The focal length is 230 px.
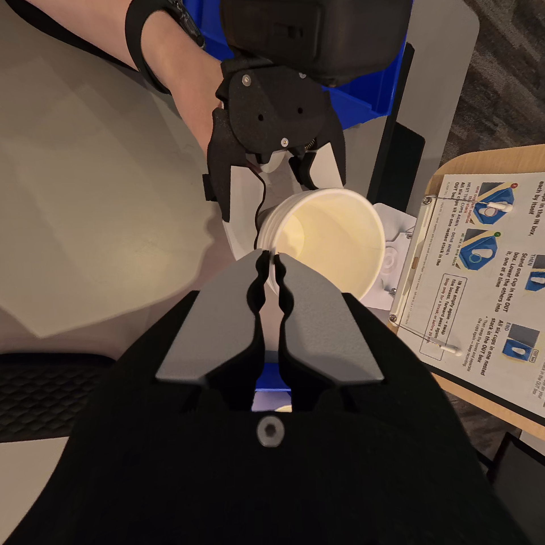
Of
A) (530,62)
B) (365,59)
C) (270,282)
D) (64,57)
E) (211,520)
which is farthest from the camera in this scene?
(530,62)

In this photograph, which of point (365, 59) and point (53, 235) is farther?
point (53, 235)

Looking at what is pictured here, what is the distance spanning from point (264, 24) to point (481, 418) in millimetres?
3466

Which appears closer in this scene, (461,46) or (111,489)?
(111,489)

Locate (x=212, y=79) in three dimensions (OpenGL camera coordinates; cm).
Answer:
(-4.6, 14.8, -17.6)

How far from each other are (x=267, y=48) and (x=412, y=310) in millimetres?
378

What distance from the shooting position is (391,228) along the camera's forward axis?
511 mm

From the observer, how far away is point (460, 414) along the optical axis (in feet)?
7.09

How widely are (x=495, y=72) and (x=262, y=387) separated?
8.080 feet

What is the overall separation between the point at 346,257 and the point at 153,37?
23.4 cm

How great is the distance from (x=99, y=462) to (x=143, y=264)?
35.3 cm

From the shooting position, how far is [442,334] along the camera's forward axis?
33.6 centimetres

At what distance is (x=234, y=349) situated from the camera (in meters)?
0.07

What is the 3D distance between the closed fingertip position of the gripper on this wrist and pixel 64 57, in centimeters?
38.7

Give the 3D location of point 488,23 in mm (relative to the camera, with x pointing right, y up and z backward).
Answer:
(1364, 1577, -1446)

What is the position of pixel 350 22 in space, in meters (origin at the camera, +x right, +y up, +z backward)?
(0.026, 0.084, -0.077)

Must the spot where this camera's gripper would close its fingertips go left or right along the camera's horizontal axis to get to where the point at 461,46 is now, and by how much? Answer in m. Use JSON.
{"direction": "right", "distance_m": 0.406}

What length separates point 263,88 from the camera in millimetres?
146

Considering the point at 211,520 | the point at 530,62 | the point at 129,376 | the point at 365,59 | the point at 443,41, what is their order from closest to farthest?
the point at 211,520, the point at 129,376, the point at 365,59, the point at 443,41, the point at 530,62

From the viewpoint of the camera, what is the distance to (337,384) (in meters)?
0.06

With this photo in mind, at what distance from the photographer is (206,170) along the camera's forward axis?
36.1 cm

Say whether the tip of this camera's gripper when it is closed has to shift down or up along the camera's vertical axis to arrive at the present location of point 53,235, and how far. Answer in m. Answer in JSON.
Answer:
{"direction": "up", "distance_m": 0.041}

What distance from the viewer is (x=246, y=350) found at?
0.07 metres

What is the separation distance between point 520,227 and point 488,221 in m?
0.03

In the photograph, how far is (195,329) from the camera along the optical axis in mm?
76

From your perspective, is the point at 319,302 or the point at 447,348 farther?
the point at 447,348

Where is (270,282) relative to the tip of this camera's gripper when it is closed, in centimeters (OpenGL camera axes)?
(-0.1, -1.7, -1.3)
